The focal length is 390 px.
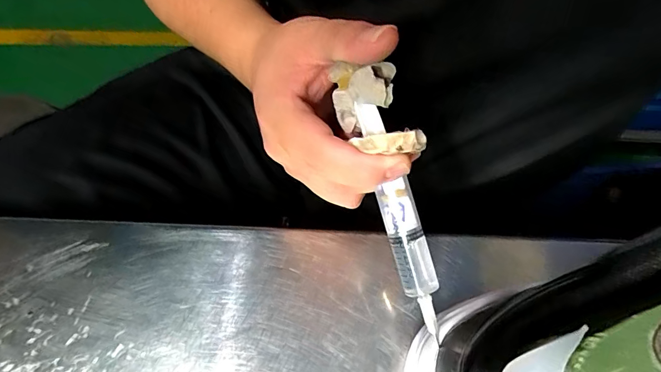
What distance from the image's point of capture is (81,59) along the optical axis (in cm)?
124.5

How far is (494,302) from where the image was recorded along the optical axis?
0.194 metres

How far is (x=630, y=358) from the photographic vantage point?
117 mm

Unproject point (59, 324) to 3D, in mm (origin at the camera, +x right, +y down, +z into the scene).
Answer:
(-156, 80, 227)

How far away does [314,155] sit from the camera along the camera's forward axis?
0.176 m

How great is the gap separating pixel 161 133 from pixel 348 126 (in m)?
0.218

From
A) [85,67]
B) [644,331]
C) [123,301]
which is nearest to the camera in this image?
[644,331]

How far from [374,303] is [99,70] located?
1386mm

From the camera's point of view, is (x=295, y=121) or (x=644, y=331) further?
(x=295, y=121)

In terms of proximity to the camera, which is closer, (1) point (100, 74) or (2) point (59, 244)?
(2) point (59, 244)

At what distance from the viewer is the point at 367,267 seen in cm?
24.8

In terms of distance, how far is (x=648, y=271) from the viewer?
145 mm

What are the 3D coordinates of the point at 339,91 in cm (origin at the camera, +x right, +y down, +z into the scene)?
(0.4, -4.5, 18.7)

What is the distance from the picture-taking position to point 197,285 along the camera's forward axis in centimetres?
24.2

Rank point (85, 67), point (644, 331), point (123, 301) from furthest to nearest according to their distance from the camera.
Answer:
1. point (85, 67)
2. point (123, 301)
3. point (644, 331)

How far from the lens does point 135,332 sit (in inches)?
8.95

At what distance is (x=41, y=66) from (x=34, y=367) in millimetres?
1240

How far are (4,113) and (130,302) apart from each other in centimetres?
112.3

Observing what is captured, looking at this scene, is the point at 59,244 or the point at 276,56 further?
the point at 59,244

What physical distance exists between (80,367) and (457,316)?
0.205 metres

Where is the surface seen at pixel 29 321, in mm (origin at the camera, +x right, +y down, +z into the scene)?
(-173, 78, 226)

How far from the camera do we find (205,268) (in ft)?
0.809

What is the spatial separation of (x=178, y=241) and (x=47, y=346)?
3.47 inches
